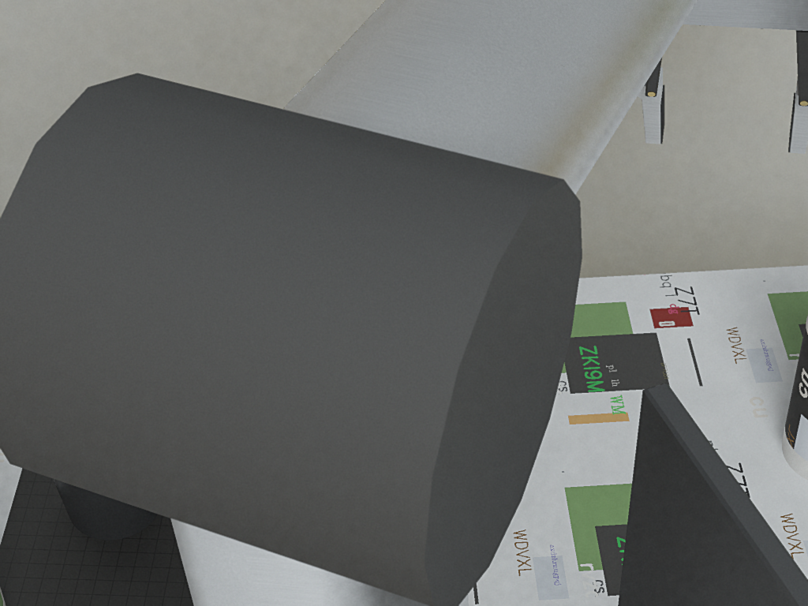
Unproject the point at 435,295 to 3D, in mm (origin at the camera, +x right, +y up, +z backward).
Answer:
(7, 2, -370)

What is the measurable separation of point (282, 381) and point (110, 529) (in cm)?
58.9

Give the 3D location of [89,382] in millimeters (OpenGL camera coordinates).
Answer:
(-74, -19, -394)

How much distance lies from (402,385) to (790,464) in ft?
2.15

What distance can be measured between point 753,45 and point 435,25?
37.79 inches

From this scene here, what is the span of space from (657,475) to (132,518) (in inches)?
19.67

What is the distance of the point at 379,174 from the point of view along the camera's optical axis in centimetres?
39.4

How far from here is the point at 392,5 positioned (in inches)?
19.64

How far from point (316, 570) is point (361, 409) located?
84 mm

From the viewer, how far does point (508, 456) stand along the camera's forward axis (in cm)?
43.1

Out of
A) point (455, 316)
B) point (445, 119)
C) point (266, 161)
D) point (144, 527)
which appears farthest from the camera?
point (144, 527)

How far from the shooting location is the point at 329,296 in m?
0.38

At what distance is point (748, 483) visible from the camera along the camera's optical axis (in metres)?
0.97

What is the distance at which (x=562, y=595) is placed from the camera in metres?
0.92

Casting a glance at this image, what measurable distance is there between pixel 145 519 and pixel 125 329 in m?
0.58

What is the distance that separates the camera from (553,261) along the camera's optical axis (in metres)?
0.42

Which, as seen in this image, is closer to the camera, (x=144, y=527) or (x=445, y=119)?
(x=445, y=119)

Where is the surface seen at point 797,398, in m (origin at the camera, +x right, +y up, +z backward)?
(0.223, -0.054, -0.949)

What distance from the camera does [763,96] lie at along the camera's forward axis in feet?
4.67

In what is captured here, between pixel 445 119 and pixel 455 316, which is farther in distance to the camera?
pixel 445 119

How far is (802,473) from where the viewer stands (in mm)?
971

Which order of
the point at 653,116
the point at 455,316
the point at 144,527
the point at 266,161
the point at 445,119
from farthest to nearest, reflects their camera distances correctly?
the point at 653,116 → the point at 144,527 → the point at 445,119 → the point at 266,161 → the point at 455,316
